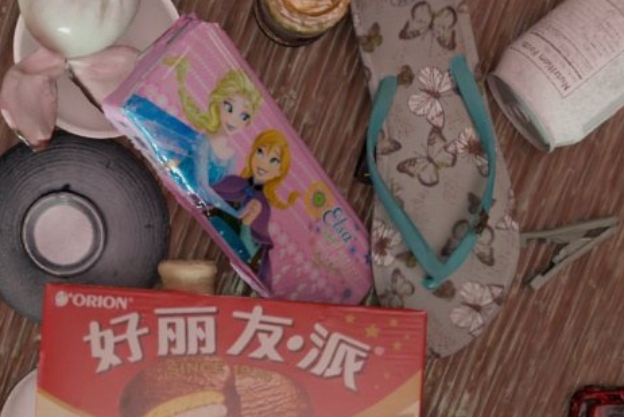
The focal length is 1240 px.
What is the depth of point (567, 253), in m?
0.843
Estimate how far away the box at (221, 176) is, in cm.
78.7
